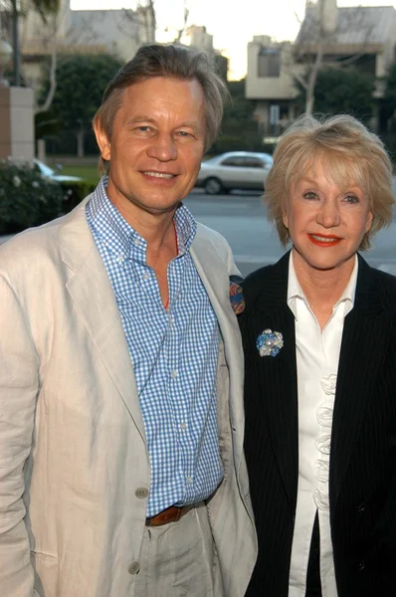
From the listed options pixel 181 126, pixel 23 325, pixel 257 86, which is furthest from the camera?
pixel 257 86

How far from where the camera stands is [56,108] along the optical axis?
2159 centimetres

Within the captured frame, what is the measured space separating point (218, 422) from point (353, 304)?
0.63 metres

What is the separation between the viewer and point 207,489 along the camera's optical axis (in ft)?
8.07

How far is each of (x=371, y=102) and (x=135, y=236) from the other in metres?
43.8

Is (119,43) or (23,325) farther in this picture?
(119,43)

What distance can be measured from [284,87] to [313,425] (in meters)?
47.9

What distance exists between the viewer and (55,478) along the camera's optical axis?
2.20 metres

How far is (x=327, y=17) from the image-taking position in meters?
44.7

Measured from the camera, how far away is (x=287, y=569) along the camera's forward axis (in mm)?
2670

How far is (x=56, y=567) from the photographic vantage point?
2244 mm

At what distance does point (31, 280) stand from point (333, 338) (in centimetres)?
112

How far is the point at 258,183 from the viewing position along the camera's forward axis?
26.5 m

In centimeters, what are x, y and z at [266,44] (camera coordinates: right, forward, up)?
(407, 4812, 1516)

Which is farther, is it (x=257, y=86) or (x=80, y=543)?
(x=257, y=86)

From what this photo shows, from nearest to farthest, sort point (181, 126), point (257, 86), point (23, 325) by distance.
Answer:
point (23, 325), point (181, 126), point (257, 86)

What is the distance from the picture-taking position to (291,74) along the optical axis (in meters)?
43.6

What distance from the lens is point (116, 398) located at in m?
2.18

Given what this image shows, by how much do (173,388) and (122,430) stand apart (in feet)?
0.79

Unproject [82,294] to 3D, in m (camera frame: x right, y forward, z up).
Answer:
(-0.32, 2.22, 0.01)

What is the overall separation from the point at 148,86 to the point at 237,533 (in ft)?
4.79

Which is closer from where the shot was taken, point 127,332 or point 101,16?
point 127,332

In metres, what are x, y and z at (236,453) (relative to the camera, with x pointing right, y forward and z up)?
(0.12, 2.62, -0.50)
